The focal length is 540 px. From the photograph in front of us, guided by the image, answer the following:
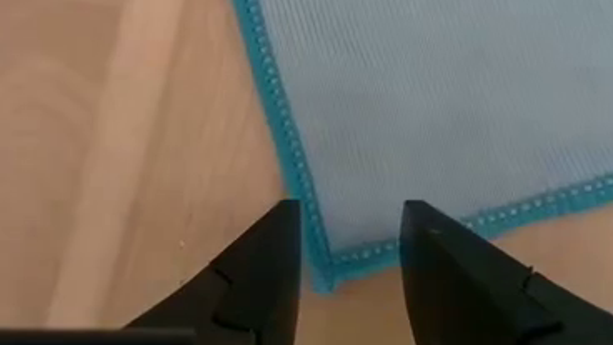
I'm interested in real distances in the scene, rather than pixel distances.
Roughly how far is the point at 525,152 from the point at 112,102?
0.096 meters

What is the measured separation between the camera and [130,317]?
0.128 meters

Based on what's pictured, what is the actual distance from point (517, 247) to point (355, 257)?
36 mm

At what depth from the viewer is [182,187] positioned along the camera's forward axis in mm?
127

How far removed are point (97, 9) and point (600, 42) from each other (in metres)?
0.118

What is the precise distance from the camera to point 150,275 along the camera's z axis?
127mm

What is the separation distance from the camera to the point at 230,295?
0.067m

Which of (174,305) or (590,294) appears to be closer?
(174,305)

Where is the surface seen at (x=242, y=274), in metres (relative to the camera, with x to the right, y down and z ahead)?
(-0.008, 0.013, 0.072)

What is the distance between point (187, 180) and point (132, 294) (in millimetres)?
29

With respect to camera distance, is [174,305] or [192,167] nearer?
[174,305]

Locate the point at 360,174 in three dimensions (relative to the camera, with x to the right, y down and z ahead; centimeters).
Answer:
(1.2, 0.0, 12.3)

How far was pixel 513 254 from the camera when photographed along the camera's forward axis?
121mm

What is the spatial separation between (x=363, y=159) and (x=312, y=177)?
0.013 m

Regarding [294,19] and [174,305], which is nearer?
[174,305]

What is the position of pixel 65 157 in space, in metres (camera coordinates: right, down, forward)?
(-0.057, -0.004, 0.129)

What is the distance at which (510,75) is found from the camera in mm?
121

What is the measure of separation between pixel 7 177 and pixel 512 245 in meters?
0.119

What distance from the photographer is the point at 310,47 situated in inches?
4.86

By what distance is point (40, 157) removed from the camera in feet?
0.423

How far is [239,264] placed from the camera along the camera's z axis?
2.97 inches
